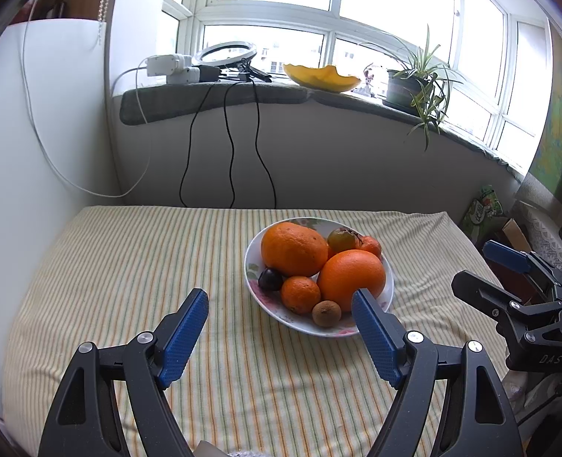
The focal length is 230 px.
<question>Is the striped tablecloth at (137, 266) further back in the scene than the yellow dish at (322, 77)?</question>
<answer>no</answer>
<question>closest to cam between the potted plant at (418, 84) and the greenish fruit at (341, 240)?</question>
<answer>the greenish fruit</answer>
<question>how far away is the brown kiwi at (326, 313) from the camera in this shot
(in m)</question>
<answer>about 0.193 m</answer>
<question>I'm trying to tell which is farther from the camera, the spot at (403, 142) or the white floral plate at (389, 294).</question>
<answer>the spot at (403, 142)</answer>
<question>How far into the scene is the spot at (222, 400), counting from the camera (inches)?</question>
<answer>about 6.0 in</answer>
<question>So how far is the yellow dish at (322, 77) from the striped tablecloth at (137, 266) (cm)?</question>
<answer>about 48.2 cm</answer>
